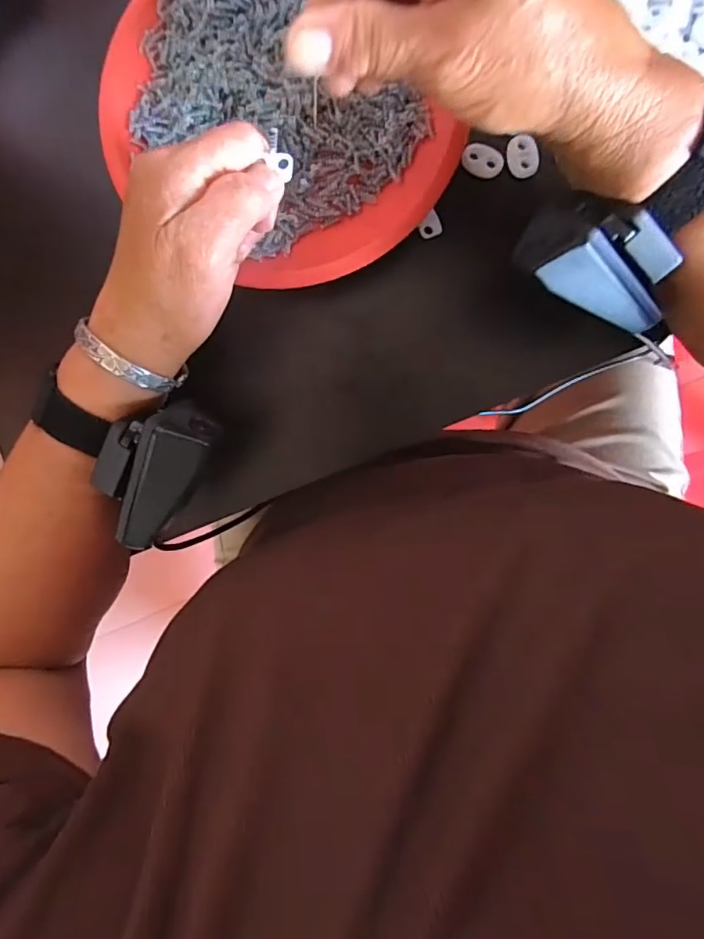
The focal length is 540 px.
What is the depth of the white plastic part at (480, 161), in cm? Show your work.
Edge pixels: (461, 162), (504, 162)
Real size ≈ 2.3 cm
Size in the image = 504 − 461 = 43 px
Distance from the camera = focal length × real size / size in the image = 540 × 2.3 / 43 = 28.9 cm
